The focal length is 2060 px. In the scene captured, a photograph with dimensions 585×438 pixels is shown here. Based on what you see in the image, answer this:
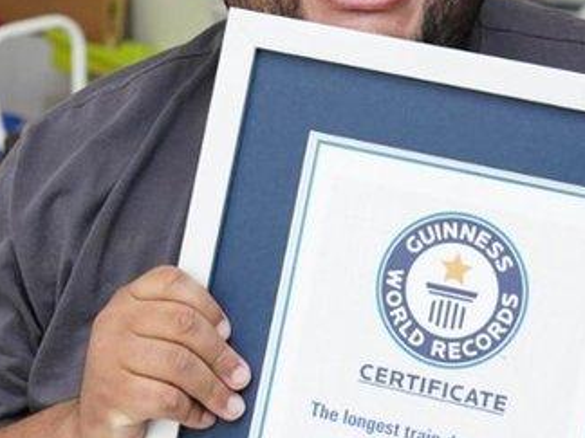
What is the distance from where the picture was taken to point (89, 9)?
589 centimetres

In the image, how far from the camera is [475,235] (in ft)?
5.08

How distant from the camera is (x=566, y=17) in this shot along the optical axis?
2.04 meters

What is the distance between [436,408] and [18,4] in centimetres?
473

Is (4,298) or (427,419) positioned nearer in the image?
(427,419)

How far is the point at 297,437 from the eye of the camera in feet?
5.20

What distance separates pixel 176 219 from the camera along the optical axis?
1.88m

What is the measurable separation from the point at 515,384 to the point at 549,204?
0.14 m

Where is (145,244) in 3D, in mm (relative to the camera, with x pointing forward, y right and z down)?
(1875, -131, 22)

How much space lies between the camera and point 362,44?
5.17ft

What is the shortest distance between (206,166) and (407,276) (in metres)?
0.18

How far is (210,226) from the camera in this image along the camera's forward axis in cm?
160

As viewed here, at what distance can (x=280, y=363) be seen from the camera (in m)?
1.59

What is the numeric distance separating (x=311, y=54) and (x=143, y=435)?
33 cm

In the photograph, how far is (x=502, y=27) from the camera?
2022 millimetres

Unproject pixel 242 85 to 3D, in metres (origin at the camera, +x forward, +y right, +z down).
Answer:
(1.60, -0.04, -0.10)

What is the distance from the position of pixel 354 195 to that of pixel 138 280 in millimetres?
188

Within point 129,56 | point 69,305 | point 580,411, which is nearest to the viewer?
point 580,411

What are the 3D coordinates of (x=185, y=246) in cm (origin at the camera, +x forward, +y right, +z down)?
(161, -8, 2)

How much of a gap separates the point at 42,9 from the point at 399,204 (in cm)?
456

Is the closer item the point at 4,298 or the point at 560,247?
the point at 560,247

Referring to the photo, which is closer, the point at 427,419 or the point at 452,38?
the point at 427,419

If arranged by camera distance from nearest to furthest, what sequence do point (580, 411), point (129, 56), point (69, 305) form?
point (580, 411) < point (69, 305) < point (129, 56)
